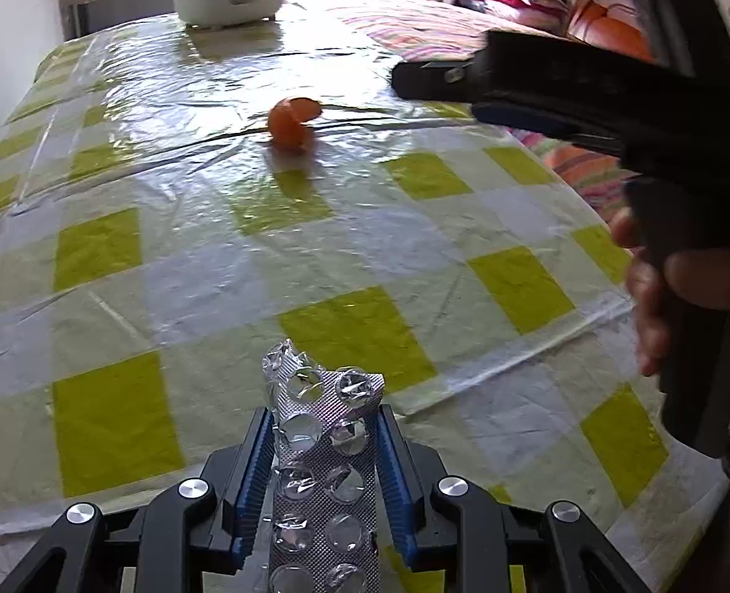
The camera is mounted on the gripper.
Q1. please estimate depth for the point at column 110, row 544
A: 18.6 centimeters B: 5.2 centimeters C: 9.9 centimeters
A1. B

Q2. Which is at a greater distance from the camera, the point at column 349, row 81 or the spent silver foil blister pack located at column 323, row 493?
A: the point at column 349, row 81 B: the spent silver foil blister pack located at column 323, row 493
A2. A

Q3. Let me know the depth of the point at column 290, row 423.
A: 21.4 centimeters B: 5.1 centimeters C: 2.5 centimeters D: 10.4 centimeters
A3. D

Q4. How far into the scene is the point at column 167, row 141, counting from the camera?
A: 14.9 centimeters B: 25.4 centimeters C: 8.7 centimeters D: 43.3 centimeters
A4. B

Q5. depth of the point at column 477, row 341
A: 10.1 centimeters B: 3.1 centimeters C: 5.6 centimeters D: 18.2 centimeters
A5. D

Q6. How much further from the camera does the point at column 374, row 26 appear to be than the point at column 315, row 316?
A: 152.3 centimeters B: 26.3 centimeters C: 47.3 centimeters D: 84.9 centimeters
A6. C

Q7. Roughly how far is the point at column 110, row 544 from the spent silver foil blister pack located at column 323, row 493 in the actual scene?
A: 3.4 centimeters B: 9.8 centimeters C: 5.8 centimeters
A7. C

